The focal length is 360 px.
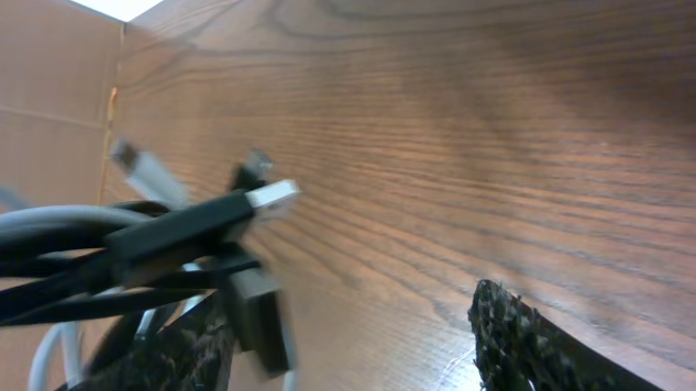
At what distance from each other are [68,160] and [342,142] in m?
0.663

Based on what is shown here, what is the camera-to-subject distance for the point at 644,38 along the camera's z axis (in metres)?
0.175

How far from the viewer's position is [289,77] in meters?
0.353

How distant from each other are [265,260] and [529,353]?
1.002ft

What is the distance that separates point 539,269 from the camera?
19.7 centimetres

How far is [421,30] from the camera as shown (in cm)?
25.8

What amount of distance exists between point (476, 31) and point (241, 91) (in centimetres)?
27.4

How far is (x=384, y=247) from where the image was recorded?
0.264 meters

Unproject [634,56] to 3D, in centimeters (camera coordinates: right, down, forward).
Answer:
(14.2, -6.9, 17.6)

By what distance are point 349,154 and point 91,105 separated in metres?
0.669

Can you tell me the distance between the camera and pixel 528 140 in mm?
205

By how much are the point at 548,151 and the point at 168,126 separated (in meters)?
0.516

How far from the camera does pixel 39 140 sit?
64.5cm

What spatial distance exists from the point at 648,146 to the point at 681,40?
0.050 metres

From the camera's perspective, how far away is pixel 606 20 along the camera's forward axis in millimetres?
185

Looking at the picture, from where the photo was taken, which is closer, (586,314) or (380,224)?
(586,314)

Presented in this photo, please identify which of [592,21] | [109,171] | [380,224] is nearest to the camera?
[592,21]

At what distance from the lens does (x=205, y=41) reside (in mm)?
482

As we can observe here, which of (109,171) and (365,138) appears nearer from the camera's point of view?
(365,138)

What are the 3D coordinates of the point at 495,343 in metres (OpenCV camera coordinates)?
(0.038, 0.038, 0.092)

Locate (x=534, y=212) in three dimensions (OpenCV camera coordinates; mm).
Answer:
(105, 10, 200)

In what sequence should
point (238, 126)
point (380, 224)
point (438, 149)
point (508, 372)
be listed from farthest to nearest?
point (238, 126) > point (380, 224) > point (438, 149) > point (508, 372)

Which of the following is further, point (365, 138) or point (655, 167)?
point (365, 138)
